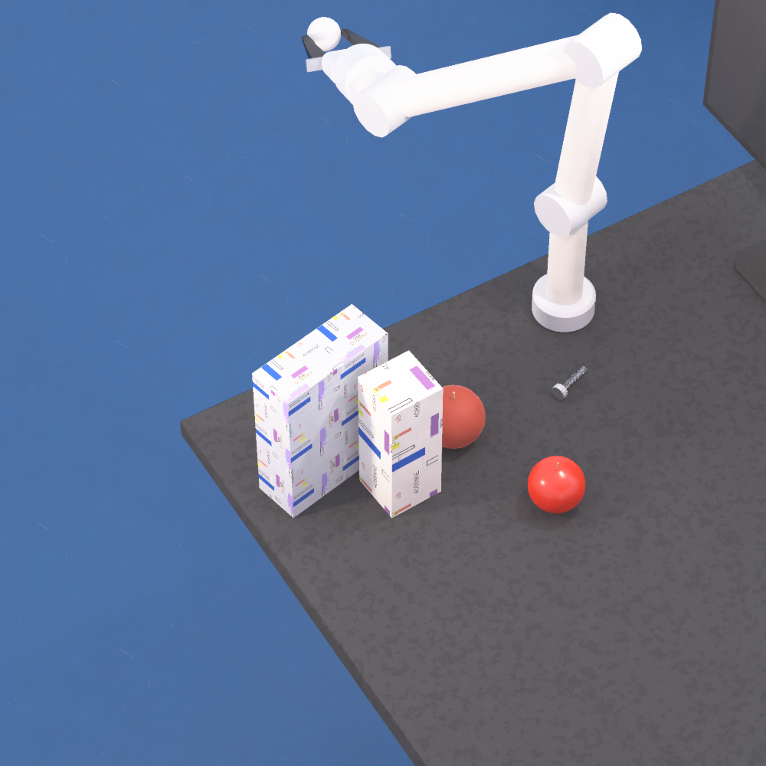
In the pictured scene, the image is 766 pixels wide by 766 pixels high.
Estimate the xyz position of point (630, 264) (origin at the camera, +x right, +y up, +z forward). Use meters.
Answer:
(0.314, 0.150, 3.492)

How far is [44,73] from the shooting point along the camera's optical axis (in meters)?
5.001

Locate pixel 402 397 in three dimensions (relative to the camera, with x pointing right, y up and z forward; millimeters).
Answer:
(22, -16, 3105)

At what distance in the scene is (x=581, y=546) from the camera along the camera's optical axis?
3.210 meters

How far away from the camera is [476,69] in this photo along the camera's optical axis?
3127 millimetres

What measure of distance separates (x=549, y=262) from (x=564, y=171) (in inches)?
6.85

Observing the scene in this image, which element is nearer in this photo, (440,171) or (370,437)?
(370,437)

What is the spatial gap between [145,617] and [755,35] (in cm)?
143.3

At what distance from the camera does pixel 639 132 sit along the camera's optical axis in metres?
4.900

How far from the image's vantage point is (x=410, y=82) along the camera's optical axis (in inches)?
124.92

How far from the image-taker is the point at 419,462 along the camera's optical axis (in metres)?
3.189

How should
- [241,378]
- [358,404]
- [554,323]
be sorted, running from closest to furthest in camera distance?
[358,404] < [554,323] < [241,378]

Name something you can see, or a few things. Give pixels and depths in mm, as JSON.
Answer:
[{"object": "bolt", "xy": [562, 388], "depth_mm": 3338}, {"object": "ball", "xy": [325, 33], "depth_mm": 3464}]

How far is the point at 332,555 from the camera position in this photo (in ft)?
10.508

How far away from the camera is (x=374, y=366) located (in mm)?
3163

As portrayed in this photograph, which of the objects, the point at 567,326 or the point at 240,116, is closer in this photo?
the point at 567,326

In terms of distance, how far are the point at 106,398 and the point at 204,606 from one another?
45.1 centimetres

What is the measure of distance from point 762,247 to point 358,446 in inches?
24.41
